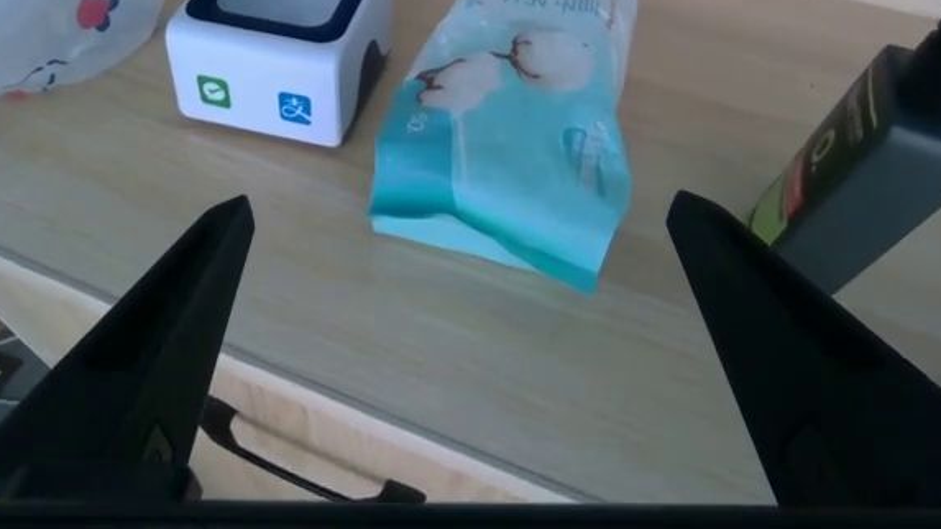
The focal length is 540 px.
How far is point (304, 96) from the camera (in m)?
0.278
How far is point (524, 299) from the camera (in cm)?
24.9
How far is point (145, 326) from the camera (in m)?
0.086
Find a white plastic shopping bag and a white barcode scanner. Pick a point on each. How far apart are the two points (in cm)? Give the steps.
White plastic shopping bag: at (17, 12), depth ≈ 27.3 cm
White barcode scanner: at (283, 36), depth ≈ 27.0 cm
Difference in the image plane ≈ 13.8 cm
Depth difference = 27.3 - 27.0 = 0.3 cm
Straight-line distance = √(difference in the image plane² + depth difference²) = √(13.8² + 0.3²) = 13.8 cm
